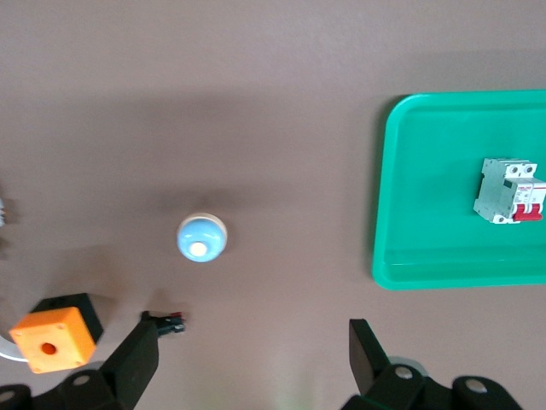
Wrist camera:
How far are the gripper fingertips from the circuit breaker @ <509, 191>?
36.6 cm.

